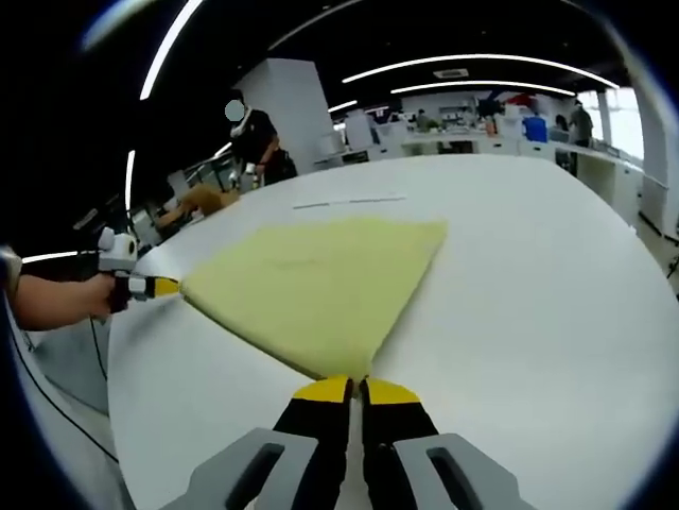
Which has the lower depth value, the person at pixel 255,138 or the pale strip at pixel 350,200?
the pale strip
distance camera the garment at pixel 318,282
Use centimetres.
approximately 20.4 centimeters
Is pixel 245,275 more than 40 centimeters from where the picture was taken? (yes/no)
no
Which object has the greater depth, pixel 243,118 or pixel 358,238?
pixel 243,118
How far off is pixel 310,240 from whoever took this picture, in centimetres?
approximately 30.2 centimeters
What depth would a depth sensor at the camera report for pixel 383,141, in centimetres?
approximately 205.2 centimeters
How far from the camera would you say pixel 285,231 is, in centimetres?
approximately 37.9 centimeters
